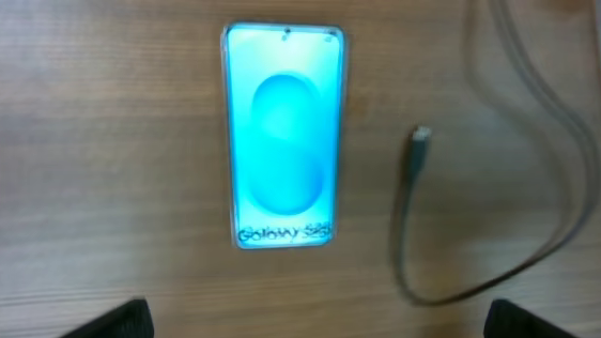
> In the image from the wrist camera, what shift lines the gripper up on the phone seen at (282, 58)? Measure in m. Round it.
Roughly 0.02 metres to the left and 0.05 metres up.
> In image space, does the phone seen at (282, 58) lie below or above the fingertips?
In the photo, the phone seen at (282, 58) is above the fingertips.
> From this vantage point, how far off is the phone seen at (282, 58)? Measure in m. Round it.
0.20 metres, roughly.
